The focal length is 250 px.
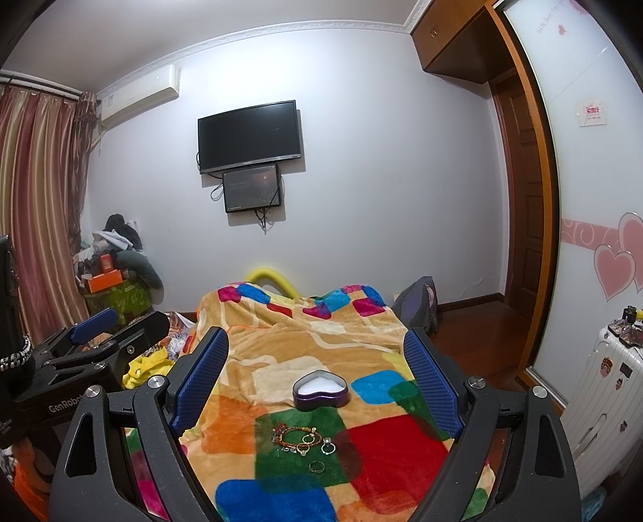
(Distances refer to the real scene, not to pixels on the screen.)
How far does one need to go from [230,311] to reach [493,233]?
209.6cm

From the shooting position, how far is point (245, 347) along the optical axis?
2.056ft

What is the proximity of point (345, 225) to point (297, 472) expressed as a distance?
1.578 m

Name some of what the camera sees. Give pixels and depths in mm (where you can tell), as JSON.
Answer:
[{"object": "white suitcase", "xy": [603, 385]}, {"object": "TV", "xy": [249, 136], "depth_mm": 1486}, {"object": "wooden floor", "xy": [478, 333], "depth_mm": 1472}]

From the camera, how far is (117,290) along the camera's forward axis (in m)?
1.366

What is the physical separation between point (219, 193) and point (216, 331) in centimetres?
175.1

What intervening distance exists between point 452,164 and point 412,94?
63.2 centimetres

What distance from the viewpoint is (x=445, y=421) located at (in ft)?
0.232

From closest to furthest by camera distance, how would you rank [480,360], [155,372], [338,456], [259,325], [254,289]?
[338,456], [155,372], [259,325], [254,289], [480,360]

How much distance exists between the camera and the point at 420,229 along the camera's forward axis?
1.717 metres

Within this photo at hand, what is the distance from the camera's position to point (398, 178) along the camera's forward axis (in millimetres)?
1631

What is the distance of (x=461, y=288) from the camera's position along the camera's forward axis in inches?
72.25

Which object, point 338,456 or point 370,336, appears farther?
point 370,336

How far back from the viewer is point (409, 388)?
41.0 cm

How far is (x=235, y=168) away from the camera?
61.25 inches

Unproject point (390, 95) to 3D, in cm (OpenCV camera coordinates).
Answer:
(58.3, -128.3, 148.0)

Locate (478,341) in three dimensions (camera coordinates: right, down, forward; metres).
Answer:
(1.143, 0.519, 1.382)

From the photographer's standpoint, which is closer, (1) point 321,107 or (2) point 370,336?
(2) point 370,336
